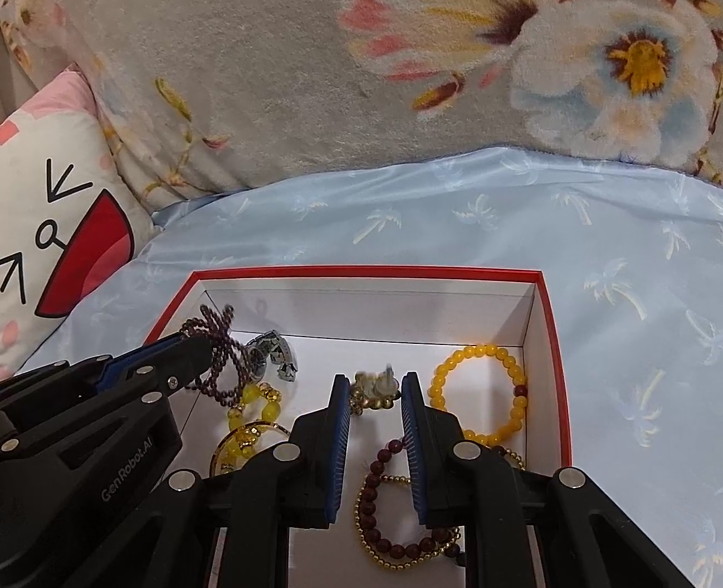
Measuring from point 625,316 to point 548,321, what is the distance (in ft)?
0.332

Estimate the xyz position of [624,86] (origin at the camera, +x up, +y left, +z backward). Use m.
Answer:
(0.191, -0.235, -0.200)

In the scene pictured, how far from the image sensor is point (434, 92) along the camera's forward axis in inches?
10.88

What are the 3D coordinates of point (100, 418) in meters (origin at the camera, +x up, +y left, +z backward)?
(-0.035, 0.075, -0.072)

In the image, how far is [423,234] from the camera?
0.279 m

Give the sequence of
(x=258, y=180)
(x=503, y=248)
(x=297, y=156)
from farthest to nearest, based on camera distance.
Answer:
1. (x=258, y=180)
2. (x=297, y=156)
3. (x=503, y=248)

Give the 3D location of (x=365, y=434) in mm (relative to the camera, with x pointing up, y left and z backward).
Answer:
(-81, -2, -189)

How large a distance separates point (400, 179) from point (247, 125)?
0.184 meters

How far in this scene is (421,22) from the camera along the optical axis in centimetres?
21.8

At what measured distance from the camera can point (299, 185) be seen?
37.4 cm

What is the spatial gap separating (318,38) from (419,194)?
7.11 inches

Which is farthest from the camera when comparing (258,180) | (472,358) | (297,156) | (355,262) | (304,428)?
(258,180)

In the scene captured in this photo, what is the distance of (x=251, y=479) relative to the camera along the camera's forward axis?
0.065 meters

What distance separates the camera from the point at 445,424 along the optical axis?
0.089 metres

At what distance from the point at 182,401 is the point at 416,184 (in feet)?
0.939

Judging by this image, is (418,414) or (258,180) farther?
(258,180)

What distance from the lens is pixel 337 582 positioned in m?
0.128

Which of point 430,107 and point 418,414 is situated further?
point 430,107

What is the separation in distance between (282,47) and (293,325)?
25.6 cm

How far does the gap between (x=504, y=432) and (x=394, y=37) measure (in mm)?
310

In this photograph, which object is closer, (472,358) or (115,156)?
(472,358)

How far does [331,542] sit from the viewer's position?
0.145 metres

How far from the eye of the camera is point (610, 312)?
0.628 ft
